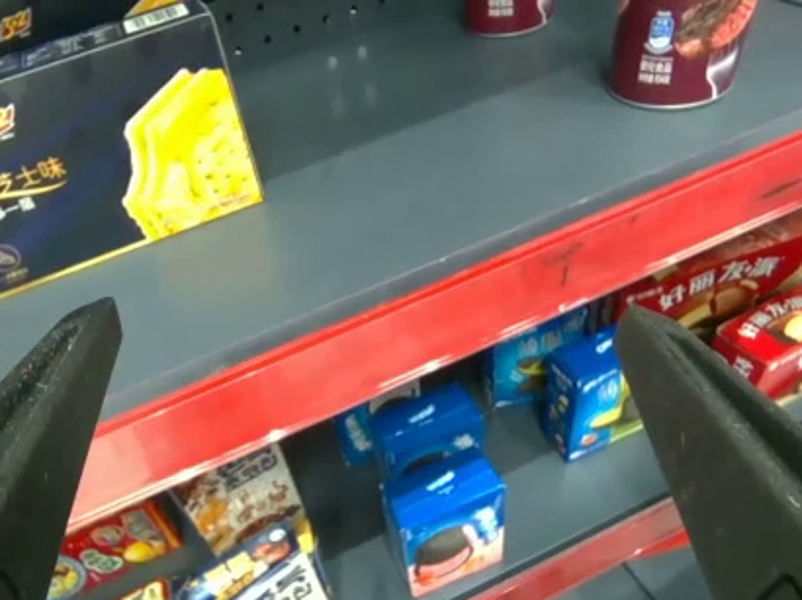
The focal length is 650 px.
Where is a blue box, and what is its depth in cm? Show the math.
Location: (63, 167)
Opposite edges: (36, 48), (112, 255)
Size in pixels = sqrt((112 - 36)**2 + (255 - 48)**2) = 221 px
Physical size ~ 10.6 cm
Depth = focal length * physical size / size in pixels = 650 * 10.6 / 221 = 31.2 cm
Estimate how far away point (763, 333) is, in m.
0.603
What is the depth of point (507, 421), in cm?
73.0
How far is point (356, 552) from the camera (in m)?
0.650
